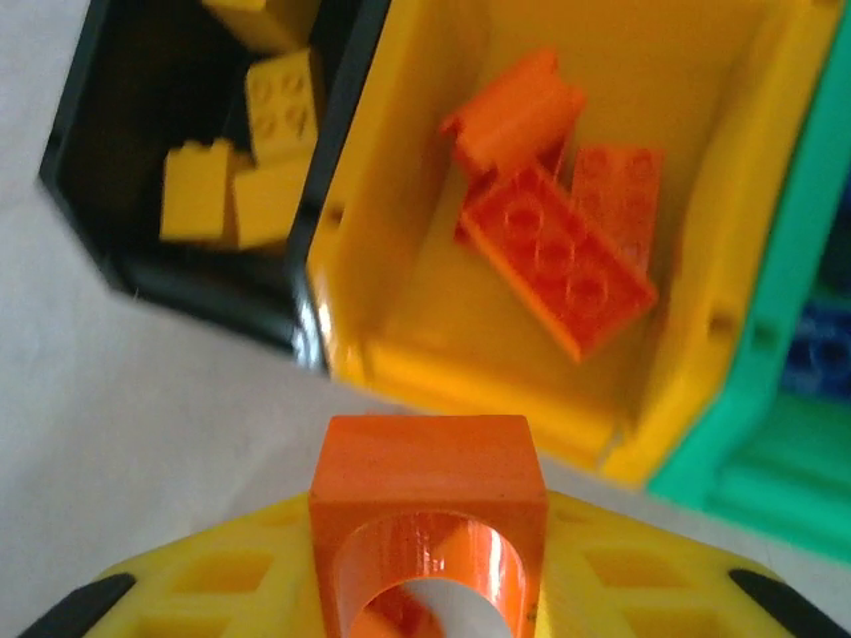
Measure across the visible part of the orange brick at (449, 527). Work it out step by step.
Actual span ≈ 3.3 cm
Endpoints: (311, 527), (545, 527)
Apparent span = 545 - 311 = 234 px
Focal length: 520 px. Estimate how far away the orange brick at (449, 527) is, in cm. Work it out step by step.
Distance from the camera = focal length * actual span / apparent span = 520 * 3.3 / 234 = 7.3 cm
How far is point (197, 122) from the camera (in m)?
0.248
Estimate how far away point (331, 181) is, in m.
0.163
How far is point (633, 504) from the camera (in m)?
0.208
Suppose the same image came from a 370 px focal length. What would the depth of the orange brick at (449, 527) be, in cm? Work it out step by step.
Distance from the camera = focal length * actual span / apparent span = 370 * 3.3 / 234 = 5.2 cm
